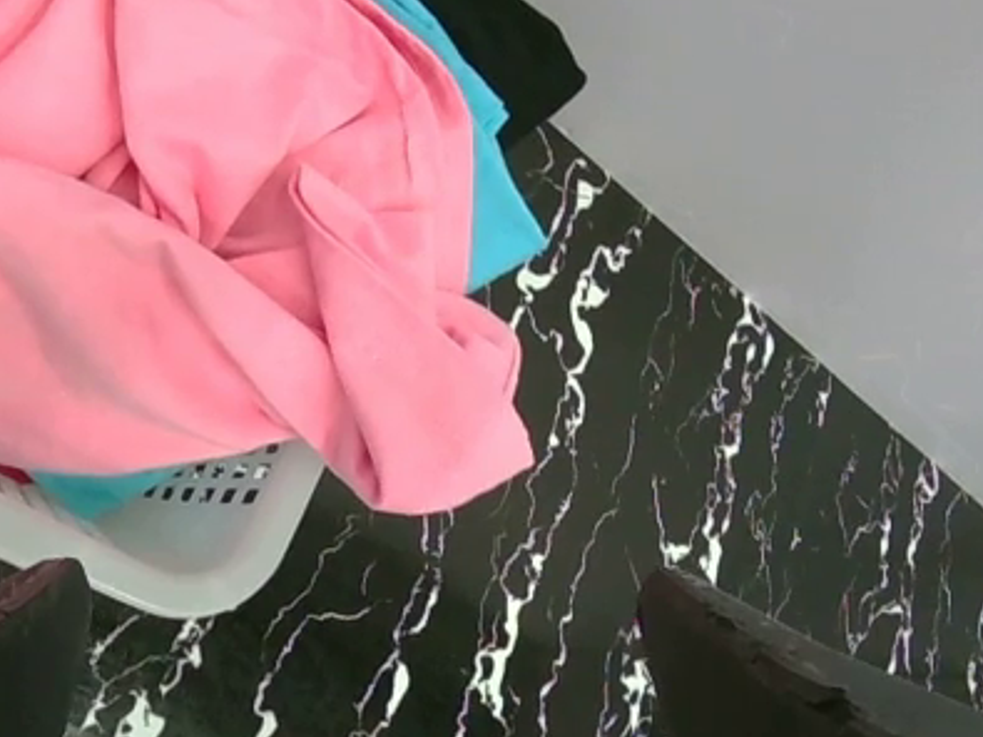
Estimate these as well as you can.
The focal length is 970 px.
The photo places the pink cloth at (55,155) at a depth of 29.1 centimeters.
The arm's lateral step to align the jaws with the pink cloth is 9.6 centimeters to the left.
